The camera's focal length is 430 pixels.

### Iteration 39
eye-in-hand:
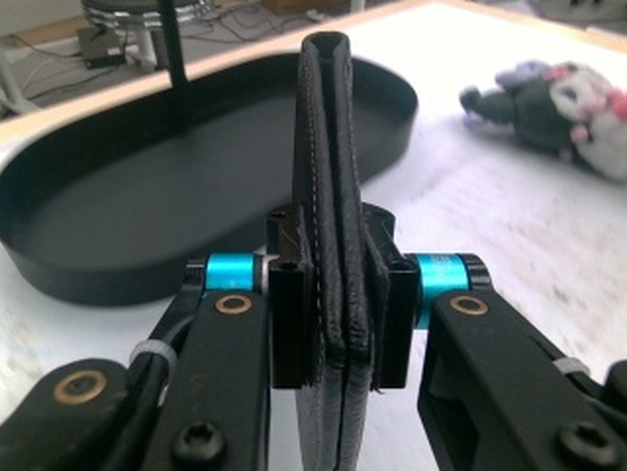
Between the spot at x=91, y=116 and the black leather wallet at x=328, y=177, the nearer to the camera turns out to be the black leather wallet at x=328, y=177.

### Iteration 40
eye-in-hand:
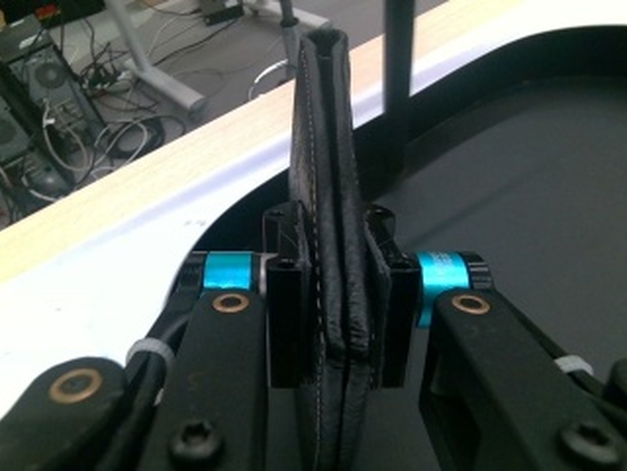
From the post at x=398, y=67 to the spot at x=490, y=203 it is 8 centimetres.
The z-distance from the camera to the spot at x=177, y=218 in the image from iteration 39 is 25 centimetres.
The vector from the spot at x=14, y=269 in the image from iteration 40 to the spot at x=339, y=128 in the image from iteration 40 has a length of 22 centimetres.
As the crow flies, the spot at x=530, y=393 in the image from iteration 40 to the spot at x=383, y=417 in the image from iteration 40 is 11 centimetres.
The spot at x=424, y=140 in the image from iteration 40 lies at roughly 24 centimetres from the camera.
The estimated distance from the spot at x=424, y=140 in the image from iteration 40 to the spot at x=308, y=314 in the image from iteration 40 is 18 centimetres.
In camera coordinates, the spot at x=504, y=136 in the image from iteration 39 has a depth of 34 centimetres.
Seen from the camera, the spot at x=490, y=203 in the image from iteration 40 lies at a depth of 21 centimetres.
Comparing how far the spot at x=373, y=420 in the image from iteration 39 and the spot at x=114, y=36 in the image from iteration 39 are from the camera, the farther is the spot at x=114, y=36 in the image from iteration 39.
